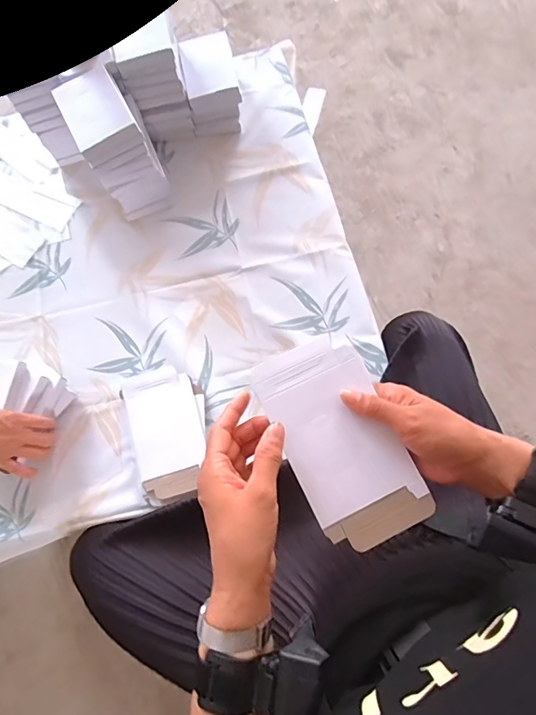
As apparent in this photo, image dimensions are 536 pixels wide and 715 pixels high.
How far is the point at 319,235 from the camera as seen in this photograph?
0.755 meters

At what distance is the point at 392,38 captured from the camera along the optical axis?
158.2 cm

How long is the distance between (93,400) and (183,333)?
17.5cm

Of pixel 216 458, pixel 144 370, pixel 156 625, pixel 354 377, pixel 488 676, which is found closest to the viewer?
pixel 488 676

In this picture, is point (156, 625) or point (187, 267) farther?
point (187, 267)

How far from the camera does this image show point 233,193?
79.8 cm

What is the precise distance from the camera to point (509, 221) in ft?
4.263

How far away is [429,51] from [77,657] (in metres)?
2.070

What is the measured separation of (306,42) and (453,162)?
0.705 meters

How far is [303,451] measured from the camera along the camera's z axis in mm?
409

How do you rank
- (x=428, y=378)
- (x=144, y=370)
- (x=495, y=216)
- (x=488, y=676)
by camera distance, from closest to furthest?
(x=488, y=676) < (x=428, y=378) < (x=144, y=370) < (x=495, y=216)

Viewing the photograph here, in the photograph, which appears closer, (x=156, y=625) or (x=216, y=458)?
(x=216, y=458)

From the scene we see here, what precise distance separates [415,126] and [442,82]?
20.7 cm

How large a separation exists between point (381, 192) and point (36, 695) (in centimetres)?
156.4

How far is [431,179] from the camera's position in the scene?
1.339 metres

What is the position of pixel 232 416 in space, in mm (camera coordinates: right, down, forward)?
(-33, 55, 414)

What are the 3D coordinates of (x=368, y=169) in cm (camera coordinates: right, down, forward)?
(30.8, -57.6, 137.8)

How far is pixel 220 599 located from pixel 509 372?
3.514ft

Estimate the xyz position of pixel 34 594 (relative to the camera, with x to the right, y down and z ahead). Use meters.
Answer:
(-0.547, 0.555, 1.051)

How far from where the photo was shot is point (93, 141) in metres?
0.642

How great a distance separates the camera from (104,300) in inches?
29.98

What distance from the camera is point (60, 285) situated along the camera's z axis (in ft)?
2.545

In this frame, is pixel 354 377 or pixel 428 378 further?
pixel 428 378
